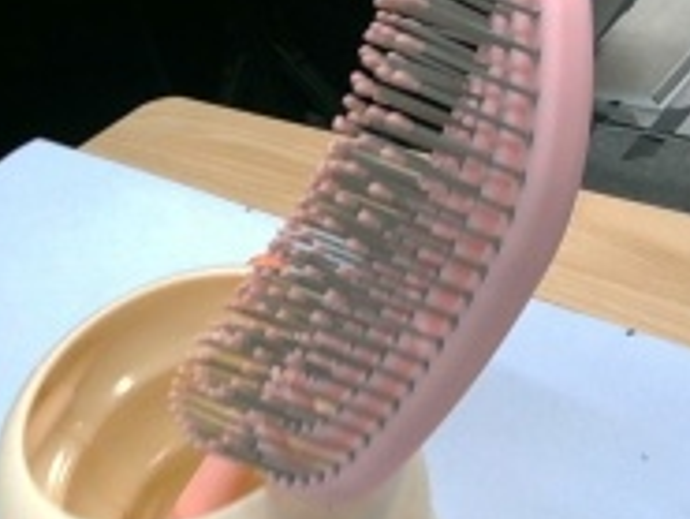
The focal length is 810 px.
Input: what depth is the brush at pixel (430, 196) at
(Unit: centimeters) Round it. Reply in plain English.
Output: The camera sees the brush at pixel (430, 196) at a depth of 12cm.
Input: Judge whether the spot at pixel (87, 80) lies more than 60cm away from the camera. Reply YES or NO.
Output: YES
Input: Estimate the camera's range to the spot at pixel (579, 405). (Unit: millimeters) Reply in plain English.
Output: The z-distance from the camera to the spot at pixel (579, 405) is 290mm.
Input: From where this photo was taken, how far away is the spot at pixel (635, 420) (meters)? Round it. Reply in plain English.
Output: The distance from the camera to the spot at pixel (635, 420) is 0.28m.
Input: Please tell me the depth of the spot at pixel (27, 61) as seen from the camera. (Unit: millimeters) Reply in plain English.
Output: In this image, the depth of the spot at pixel (27, 61) is roughly 1202mm.
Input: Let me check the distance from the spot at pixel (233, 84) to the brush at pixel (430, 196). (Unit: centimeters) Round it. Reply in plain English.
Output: In the real scene, the spot at pixel (233, 84) and the brush at pixel (430, 196) are separated by 130cm, point to point.
